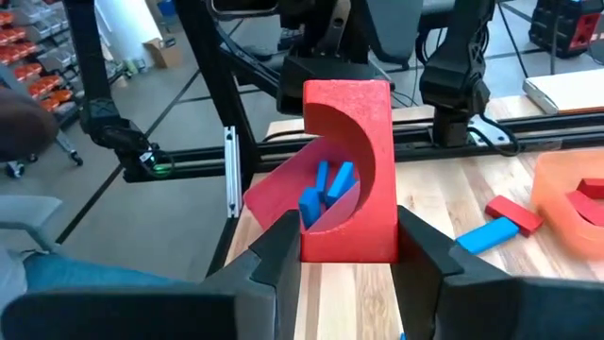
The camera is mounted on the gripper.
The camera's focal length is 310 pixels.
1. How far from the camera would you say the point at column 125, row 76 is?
11.9 feet
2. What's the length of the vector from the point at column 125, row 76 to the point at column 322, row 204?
13.3 feet
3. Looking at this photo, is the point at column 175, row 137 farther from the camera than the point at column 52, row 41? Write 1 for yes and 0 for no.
0
